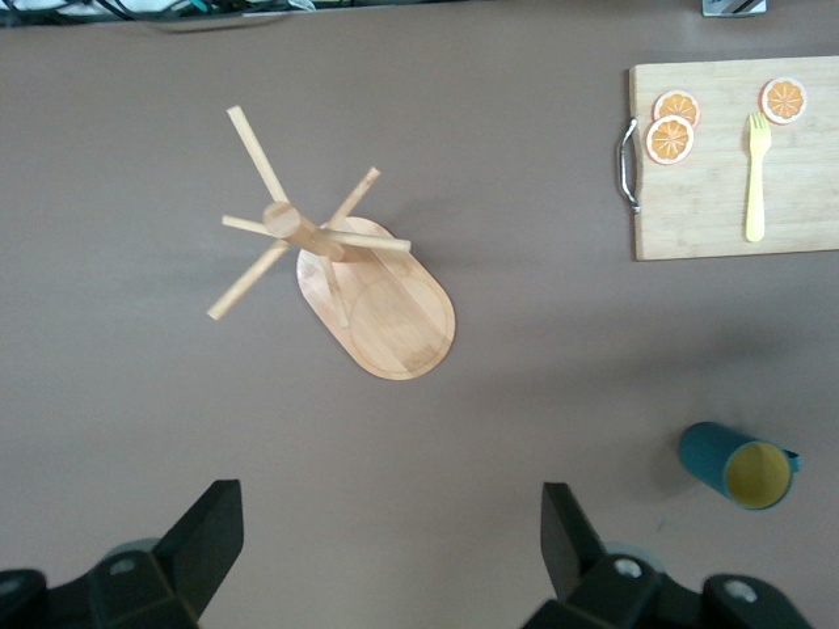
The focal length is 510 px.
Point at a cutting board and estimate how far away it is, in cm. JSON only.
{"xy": [800, 209], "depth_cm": 63.7}
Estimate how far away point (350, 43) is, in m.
0.611
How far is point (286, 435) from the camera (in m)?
0.632
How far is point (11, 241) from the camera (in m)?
0.600
